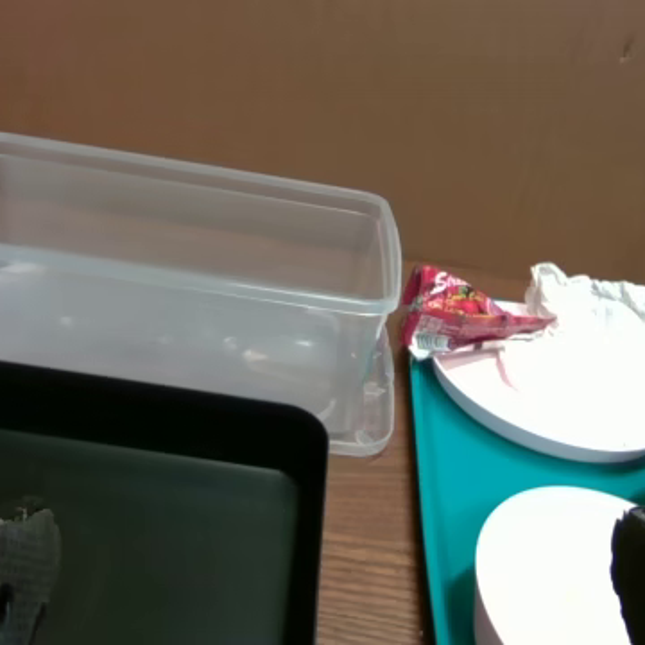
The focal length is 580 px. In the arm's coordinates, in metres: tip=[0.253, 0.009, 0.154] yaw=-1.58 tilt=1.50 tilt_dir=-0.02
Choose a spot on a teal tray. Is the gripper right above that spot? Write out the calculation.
Teal tray: pixel (454, 484)
Spot straight below the gripper: below the image
Offset right in the image ≈ 0.095 m
Offset up in the image ≈ 0.182 m
Image right, in the arm's axes = (cos(yaw), sin(yaw)) = (cos(-1.58), sin(-1.58)) = (-0.009, -1.000)
Image up, in the arm's axes = (-sin(yaw), cos(yaw)) = (1.000, -0.009)
Move = offset right × image right + offset up × image up = 0.095 × (-0.009, -1.000) + 0.182 × (1.000, -0.009) = (0.181, -0.097) m
Goal = tip + move = (0.253, 0.009) + (0.181, -0.097) = (0.434, -0.088) m
Length of the move = √(0.181² + (-0.097)²) = 0.205 m
Lined up (within 0.02 m)? 0.205 ≥ 0.02, so no
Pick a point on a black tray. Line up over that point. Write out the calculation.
Black tray: pixel (34, 484)
Spot straight below the gripper: below the image
Offset right in the image ≈ -0.127 m
Offset up in the image ≈ 0.146 m
Image right, in the arm's axes = (cos(yaw), sin(yaw)) = (cos(-1.58), sin(-1.58)) = (-0.009, -1.000)
Image up, in the arm's axes = (-sin(yaw), cos(yaw)) = (1.000, -0.009)
Move = offset right × image right + offset up × image up = -0.127 × (-0.009, -1.000) + 0.146 × (1.000, -0.009) = (0.147, 0.126) m
Goal = tip + move = (0.253, 0.009) + (0.147, 0.126) = (0.400, 0.135) m
Length of the move = √(0.147² + 0.126²) = 0.194 m
Lined up before moving (within 0.02 m)? 0.194 ≥ 0.02, so no
